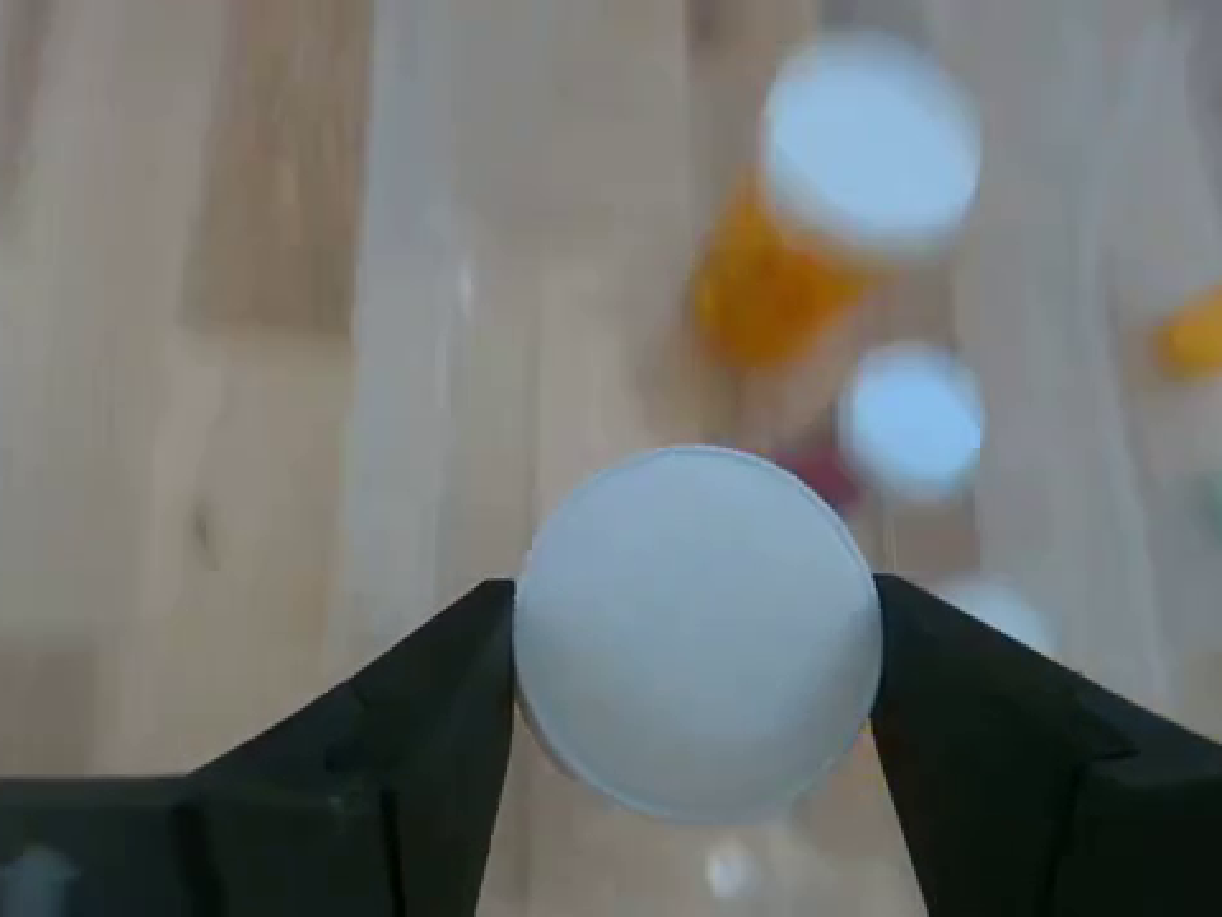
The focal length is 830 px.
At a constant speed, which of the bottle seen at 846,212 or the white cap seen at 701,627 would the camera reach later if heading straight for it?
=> the bottle
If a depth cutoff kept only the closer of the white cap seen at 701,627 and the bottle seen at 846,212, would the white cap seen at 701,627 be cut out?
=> no
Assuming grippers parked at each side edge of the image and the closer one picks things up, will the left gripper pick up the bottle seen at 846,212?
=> no
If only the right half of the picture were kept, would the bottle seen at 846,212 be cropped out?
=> no
